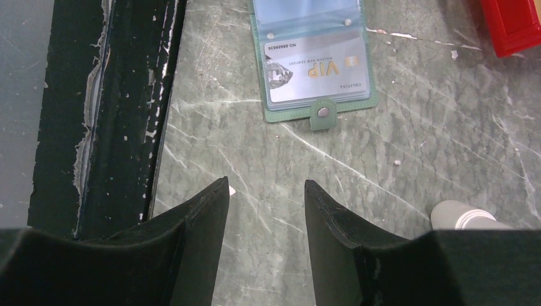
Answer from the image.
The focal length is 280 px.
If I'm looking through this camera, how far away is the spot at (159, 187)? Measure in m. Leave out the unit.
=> 0.271
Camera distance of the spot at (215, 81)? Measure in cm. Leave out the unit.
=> 26.3
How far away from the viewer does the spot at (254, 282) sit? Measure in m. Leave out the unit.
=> 0.271
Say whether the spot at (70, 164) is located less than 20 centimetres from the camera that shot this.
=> no
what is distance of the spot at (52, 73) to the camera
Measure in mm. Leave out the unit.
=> 265
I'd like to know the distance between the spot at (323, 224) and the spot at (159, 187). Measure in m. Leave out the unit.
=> 0.224
